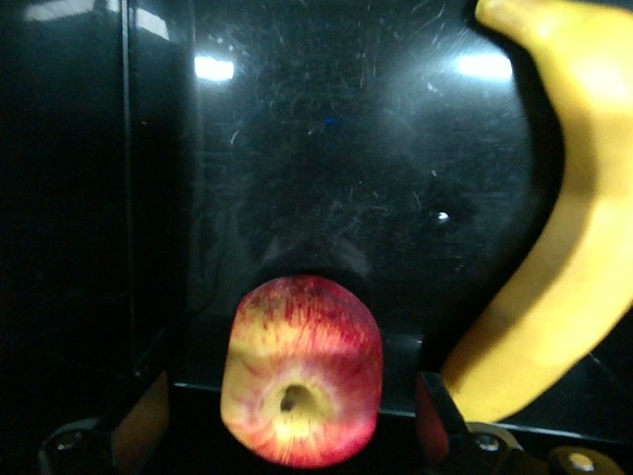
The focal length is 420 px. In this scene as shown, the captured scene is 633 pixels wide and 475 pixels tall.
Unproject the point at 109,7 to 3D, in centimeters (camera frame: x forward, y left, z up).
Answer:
(17.0, 8.4, 9.4)

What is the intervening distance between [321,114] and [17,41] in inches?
4.35

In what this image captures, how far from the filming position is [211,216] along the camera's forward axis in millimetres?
203

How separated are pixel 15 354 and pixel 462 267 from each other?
0.612 feet

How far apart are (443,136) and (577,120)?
50 mm

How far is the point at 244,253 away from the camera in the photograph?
0.680 ft

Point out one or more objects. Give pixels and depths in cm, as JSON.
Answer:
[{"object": "box floor", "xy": [326, 133], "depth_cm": 18.7}, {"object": "banana", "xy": [588, 242], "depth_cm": 15.8}]

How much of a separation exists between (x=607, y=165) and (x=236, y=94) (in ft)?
0.489

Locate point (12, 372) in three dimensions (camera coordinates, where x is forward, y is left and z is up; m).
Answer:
(0.151, 0.109, -0.048)

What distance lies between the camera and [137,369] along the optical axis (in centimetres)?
22.9

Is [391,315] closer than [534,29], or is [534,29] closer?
[534,29]

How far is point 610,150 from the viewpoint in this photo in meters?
0.149

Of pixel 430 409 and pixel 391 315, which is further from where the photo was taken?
pixel 391 315

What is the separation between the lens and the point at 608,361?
0.691ft

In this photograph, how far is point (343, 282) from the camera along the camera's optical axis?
208mm

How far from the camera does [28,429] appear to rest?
0.537 ft

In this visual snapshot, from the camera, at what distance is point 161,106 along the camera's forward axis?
189mm

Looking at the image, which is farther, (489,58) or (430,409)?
(489,58)
